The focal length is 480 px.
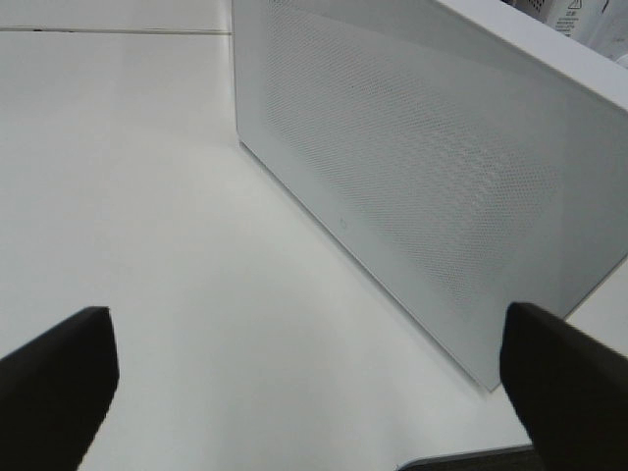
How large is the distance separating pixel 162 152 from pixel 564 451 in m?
0.48

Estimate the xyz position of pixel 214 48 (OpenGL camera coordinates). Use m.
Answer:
(-0.127, 0.215, -0.633)

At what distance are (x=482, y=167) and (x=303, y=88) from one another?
6.43 inches

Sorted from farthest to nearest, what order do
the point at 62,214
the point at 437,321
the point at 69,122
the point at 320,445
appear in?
the point at 69,122, the point at 62,214, the point at 437,321, the point at 320,445

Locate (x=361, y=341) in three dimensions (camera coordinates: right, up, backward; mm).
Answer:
(40, -104, -396)

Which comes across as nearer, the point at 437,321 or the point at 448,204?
the point at 448,204

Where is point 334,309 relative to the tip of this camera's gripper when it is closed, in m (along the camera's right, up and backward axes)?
(0.019, -0.050, -0.291)

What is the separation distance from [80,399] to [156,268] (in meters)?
0.33

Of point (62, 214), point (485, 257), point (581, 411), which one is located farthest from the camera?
point (62, 214)

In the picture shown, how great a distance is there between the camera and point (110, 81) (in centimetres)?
57.4

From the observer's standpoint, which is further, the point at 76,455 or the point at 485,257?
the point at 485,257

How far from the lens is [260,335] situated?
0.39 m

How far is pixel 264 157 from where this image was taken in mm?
492

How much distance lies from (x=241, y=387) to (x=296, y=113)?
22.1 cm

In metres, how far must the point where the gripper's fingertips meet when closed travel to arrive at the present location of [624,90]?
0.18

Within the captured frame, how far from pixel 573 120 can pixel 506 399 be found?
0.801 ft

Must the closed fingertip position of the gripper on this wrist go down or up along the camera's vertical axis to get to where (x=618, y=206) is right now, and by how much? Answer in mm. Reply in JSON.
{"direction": "up", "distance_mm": 35}

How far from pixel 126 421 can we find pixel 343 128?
0.856ft

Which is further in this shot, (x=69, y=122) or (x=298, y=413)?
(x=69, y=122)

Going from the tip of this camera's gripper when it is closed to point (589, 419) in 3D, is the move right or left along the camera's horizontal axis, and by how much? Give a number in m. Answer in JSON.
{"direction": "right", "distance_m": 0.051}

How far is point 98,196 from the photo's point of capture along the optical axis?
46.7cm

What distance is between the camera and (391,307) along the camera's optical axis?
418mm

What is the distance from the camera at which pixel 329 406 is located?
14.23 inches

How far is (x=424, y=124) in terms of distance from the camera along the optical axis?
0.969 ft

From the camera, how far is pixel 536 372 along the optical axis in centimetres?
10.6

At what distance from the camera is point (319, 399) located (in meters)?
0.36

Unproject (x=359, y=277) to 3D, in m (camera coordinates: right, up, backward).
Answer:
(0.043, -0.057, -0.434)
